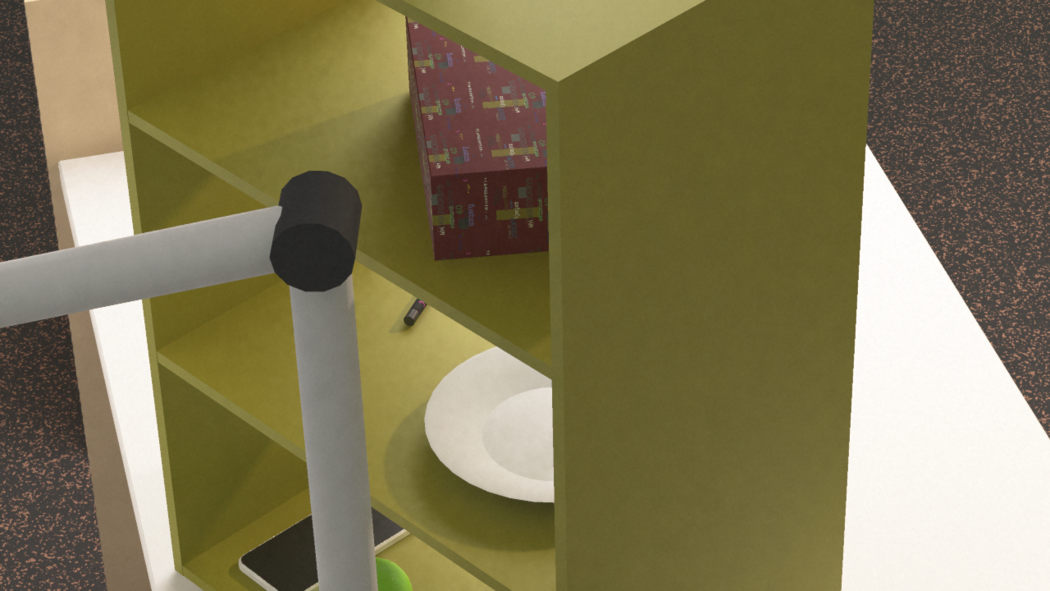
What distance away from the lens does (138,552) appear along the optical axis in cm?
319.2

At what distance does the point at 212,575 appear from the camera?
238.5cm

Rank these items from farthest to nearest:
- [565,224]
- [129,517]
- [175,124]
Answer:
[129,517] → [175,124] → [565,224]

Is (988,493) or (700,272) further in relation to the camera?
(988,493)

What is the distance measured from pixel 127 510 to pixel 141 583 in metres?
0.103

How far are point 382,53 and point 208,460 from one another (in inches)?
15.04

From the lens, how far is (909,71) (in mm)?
4453

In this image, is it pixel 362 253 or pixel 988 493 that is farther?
pixel 988 493

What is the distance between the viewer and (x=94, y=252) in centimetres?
185.9

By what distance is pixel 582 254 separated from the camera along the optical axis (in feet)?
6.039

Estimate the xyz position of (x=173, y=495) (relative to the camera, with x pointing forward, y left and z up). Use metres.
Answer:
(2.351, 0.276, -0.157)

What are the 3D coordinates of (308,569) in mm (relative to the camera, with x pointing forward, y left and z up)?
(2376, 172, -217)

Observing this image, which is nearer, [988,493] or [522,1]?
[522,1]

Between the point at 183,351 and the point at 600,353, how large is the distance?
47.6 centimetres

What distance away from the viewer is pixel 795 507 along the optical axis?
2.160 metres

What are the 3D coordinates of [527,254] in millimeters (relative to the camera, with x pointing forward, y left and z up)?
(1985, -1, 27)

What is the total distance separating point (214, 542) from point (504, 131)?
0.580 metres

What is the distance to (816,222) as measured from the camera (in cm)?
201.8

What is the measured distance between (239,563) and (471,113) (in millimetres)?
546

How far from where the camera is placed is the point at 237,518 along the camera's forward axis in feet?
7.939

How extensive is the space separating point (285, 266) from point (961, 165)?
8.340 ft

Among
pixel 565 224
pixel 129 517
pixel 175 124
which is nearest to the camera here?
pixel 565 224

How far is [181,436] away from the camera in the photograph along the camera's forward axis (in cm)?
232.8
